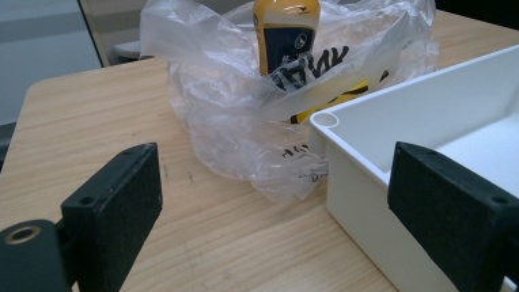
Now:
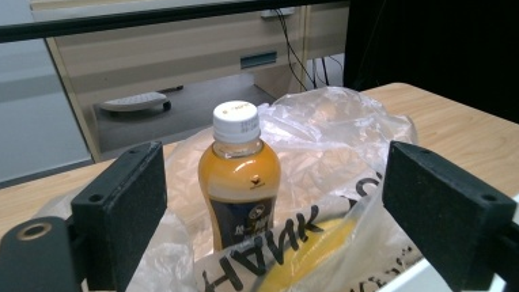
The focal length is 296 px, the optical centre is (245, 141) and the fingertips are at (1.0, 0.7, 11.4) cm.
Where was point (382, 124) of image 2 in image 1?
out of view
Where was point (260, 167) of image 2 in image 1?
out of view
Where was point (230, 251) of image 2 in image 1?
[279, 69]
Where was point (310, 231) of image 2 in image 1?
[340, 62]
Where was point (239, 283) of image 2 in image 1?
[286, 92]
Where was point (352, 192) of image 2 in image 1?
[375, 39]
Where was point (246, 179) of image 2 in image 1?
[295, 6]
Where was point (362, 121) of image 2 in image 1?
out of view
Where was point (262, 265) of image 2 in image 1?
[304, 82]
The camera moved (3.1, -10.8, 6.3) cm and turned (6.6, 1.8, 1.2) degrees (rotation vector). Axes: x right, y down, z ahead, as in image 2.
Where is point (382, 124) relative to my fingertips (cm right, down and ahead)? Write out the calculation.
In image 1: out of view, so can't triangulate
Depth by eye ~ 26.7 cm
Right of the camera ~ 12.5 cm
Down from the camera ~ -1.6 cm
Offset = (right, down, depth) - fingertips = (12.5, -1.6, 26.7) - (1.0, 0.7, 11.4) = (11.5, -2.3, 15.3) cm
Between the fingers? no
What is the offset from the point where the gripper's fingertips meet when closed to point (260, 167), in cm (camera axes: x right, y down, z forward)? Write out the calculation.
In image 1: out of view, so can't triangulate
Depth by eye ~ 19.4 cm
Right of the camera = (x - centre x) * depth / focal length = (260 - 245) * 19.4 / 296 = 1.0 cm
Down from the camera = (y - centre y) * depth / focal length = (167 - 141) * 19.4 / 296 = 1.7 cm
Offset = (right, down, depth) - fingertips = (1.0, 1.7, 19.4) - (1.0, 0.7, 11.4) = (0.0, 1.0, 8.0) cm
Between the fingers? no
